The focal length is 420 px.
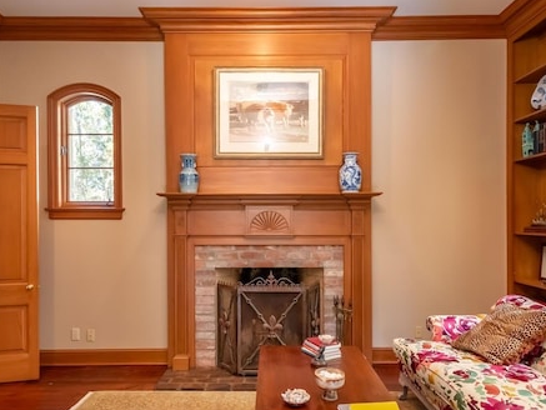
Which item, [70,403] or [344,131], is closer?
[70,403]

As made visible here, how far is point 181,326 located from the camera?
373cm

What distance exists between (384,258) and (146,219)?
2.24 meters

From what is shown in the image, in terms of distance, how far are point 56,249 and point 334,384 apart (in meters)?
3.01

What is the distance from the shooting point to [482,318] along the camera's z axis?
2.98m

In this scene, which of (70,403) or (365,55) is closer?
(70,403)

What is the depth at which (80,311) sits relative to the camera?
12.8 ft

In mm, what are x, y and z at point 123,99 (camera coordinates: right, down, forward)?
(-1389, -976, 3937)

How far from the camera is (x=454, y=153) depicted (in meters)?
3.93

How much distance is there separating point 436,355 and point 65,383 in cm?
293

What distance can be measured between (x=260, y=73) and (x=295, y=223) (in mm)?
1378

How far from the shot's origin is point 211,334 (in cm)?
376

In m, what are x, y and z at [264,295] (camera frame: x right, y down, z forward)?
(-0.08, 0.80, 3.70)

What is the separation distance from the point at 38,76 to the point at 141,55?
0.98 metres

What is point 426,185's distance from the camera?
12.9ft

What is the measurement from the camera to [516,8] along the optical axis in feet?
11.8

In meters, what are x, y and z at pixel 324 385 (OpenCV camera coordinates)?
(0.25, 0.87, 2.02)

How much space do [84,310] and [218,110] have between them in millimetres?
2221

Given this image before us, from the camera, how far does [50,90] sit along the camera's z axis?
13.0ft

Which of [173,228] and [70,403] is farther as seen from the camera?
[173,228]

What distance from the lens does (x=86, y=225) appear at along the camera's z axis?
12.8 feet
